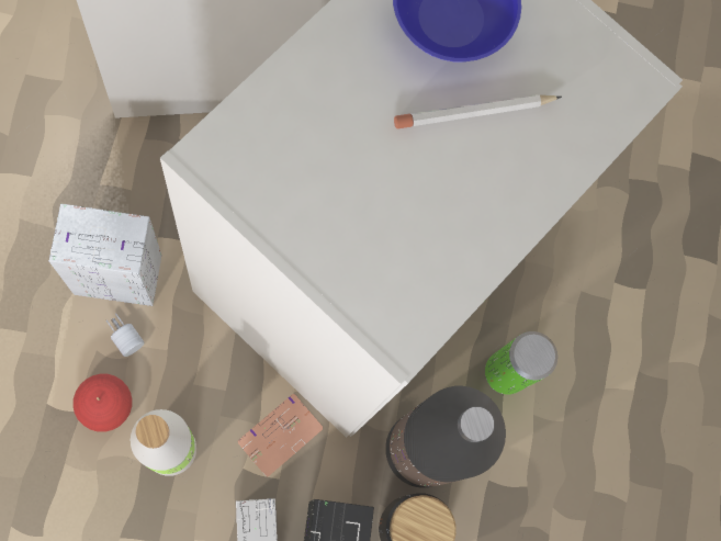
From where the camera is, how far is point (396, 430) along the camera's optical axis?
116.7 cm

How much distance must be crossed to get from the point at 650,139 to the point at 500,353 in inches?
14.85

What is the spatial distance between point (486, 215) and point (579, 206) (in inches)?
21.38

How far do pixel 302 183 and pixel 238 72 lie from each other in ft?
1.428

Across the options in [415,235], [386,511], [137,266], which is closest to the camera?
[415,235]

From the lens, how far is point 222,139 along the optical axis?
32.29 inches

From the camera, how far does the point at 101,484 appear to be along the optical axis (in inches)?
47.41

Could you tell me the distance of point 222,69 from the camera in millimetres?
1200

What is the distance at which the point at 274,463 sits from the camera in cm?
122.8

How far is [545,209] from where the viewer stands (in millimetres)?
833

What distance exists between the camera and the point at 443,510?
1142mm

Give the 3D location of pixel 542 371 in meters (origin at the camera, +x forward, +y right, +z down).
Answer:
(1.147, 0.195, 0.108)

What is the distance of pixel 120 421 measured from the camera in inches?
46.62

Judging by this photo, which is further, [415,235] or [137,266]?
[137,266]

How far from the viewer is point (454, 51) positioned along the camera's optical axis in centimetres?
84.9

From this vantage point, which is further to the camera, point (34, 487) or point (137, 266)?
point (34, 487)

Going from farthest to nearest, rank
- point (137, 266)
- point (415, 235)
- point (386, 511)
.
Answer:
point (386, 511) → point (137, 266) → point (415, 235)

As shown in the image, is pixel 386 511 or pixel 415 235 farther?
pixel 386 511

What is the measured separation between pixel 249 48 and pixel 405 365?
1.642ft

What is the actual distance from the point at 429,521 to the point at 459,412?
0.212 m

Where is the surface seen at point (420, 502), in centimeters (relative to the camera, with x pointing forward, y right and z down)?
(114.1, 6.4, 24.6)

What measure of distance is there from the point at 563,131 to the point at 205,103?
1.862 feet

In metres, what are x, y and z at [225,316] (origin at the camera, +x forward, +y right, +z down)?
(1.221, -0.154, 0.053)
